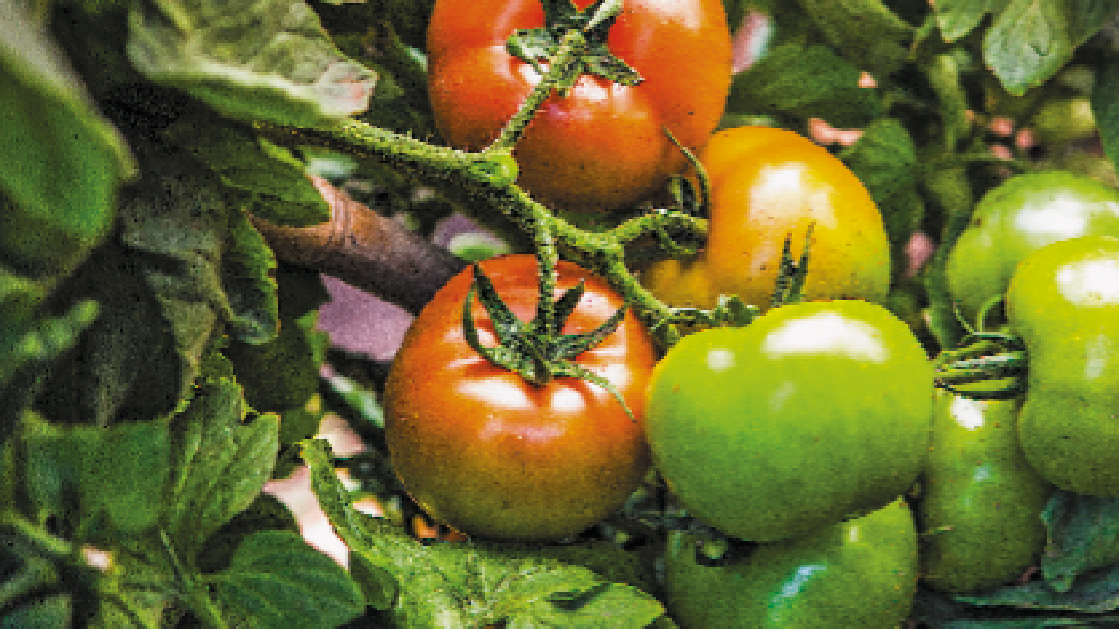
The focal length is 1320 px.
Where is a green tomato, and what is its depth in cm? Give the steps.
Position in the image: (791, 418)
Edge pixels: (654, 453), (930, 384)
Apparent size = sqrt((930 - 654)^2 + (453 - 384)^2) = 284 px
Actual size ≈ 6.5 cm
Distance from the camera = focal length * actual size / apparent size = 1320 * 6.5 / 284 = 30.2 cm
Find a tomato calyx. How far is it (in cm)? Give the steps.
Position in the image: (539, 338)
Edge pixels: (464, 306), (633, 413)
Apparent size = sqrt((633 - 464)^2 + (413 - 306)^2) = 200 px
Actual size ≈ 4.9 cm
Distance from the camera = focal length * actual size / apparent size = 1320 * 4.9 / 200 = 32.3 cm
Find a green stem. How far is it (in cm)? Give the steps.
Position in the image: (509, 202)
Edge pixels: (258, 127), (670, 314)
Apparent size = sqrt((670 - 258)^2 + (314 - 127)^2) = 452 px
Actual size ≈ 10.6 cm
Distance from the camera = focal length * actual size / apparent size = 1320 * 10.6 / 452 = 31.0 cm
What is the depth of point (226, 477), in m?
0.30
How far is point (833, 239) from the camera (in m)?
0.35
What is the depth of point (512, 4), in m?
0.34
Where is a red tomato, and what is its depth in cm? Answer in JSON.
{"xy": [595, 111], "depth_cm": 33.3}
